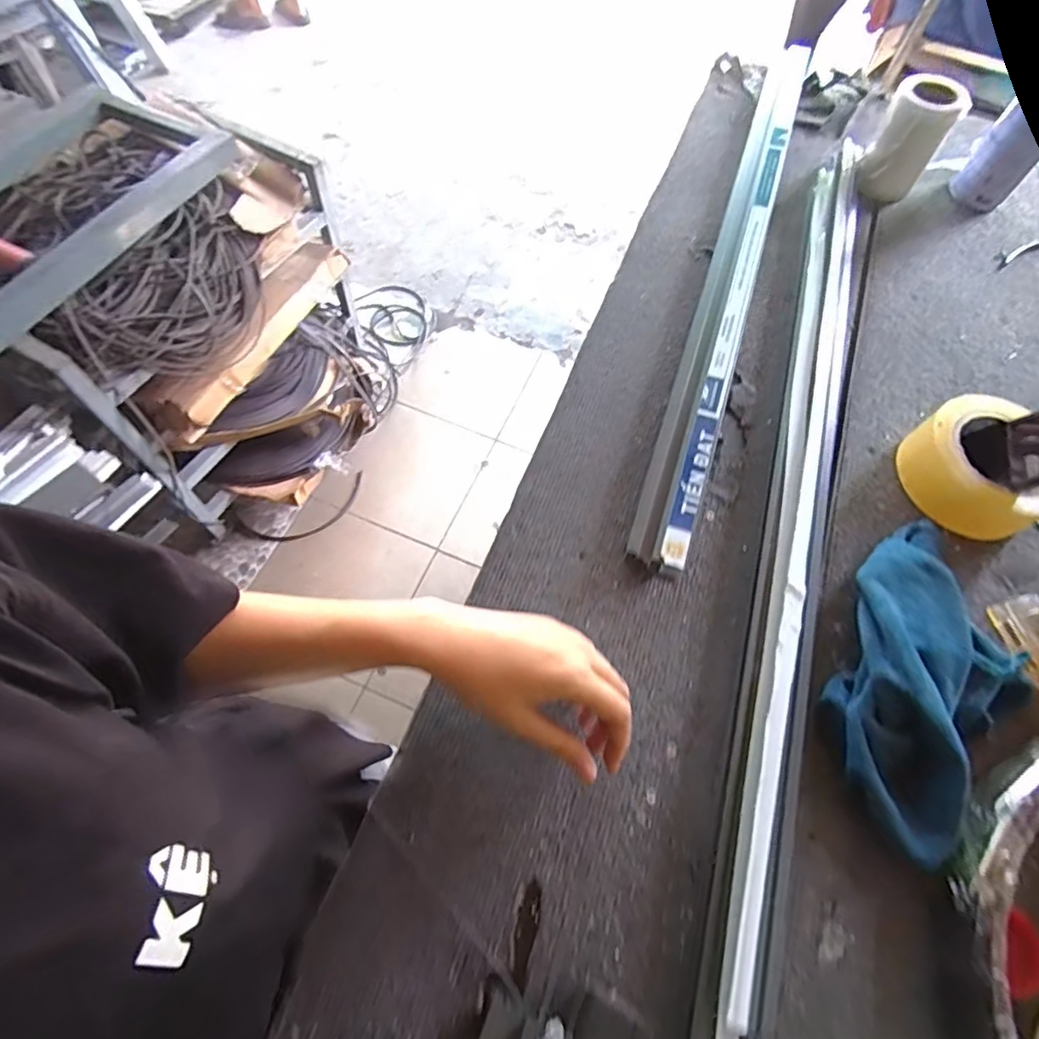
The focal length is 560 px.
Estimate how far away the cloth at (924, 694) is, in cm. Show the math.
Edges: (920, 520), (935, 869)
Actual span ≈ 25.3 cm
Span in pixels = √((935 - 920)² + (869 - 520)²) = 349 px
Depth = focal length · actual span / span in pixels = 560 · 25.3 / 349 = 40.6 cm
